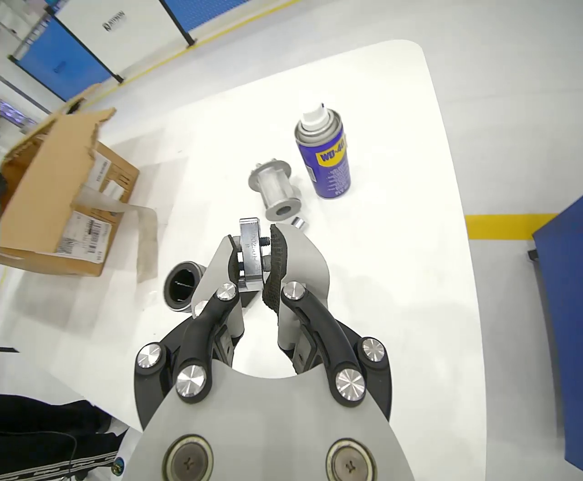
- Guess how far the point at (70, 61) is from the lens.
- 2.78 meters.
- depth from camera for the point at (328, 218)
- 0.26 meters.
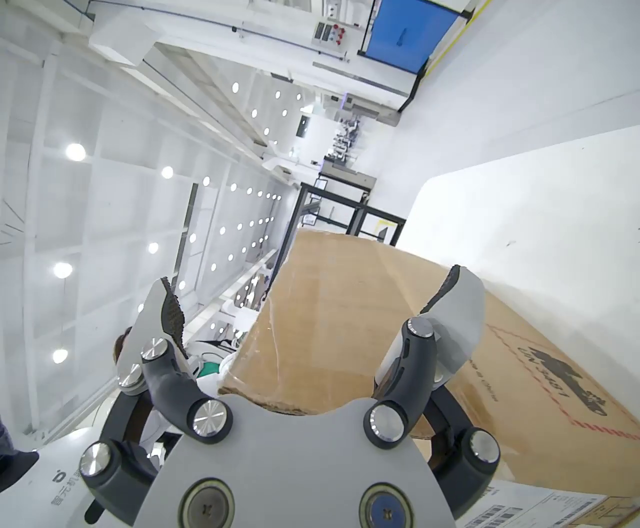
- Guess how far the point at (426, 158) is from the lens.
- 2.51 meters.
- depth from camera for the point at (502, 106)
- 1.46 meters.
